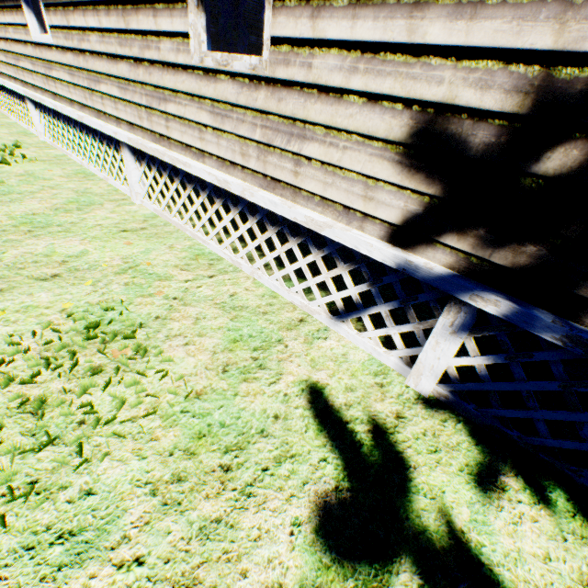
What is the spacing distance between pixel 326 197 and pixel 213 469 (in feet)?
6.74

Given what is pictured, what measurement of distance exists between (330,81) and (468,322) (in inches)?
73.8

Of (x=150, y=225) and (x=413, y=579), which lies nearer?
(x=413, y=579)

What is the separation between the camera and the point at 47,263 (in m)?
3.25

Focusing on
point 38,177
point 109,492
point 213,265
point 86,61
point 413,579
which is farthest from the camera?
point 38,177

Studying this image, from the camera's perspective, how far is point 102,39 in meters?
3.72

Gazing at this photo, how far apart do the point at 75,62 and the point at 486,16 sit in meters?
5.66

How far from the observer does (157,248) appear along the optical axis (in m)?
3.80

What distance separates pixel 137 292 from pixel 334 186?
2.23 metres

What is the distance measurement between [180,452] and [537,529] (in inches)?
86.0

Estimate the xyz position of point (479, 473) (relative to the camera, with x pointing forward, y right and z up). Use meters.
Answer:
(1.96, 1.23, -1.20)

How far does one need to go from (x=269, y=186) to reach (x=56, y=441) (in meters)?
2.44

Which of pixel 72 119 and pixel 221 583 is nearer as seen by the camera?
pixel 221 583

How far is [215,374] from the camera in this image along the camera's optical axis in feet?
7.66

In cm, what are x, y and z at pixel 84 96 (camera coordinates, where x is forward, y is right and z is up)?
(470, -336, 317)

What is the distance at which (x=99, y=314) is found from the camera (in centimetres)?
266

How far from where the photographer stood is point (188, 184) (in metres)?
3.79

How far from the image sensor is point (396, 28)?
1.64 m

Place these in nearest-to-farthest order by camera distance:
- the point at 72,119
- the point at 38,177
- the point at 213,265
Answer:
the point at 213,265 < the point at 38,177 < the point at 72,119

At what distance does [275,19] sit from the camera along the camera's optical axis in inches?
82.4

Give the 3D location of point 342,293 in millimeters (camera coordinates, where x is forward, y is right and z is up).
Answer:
(2713, 445, 4)

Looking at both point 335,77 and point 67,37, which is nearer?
point 335,77

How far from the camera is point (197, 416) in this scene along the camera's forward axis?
2.03 meters
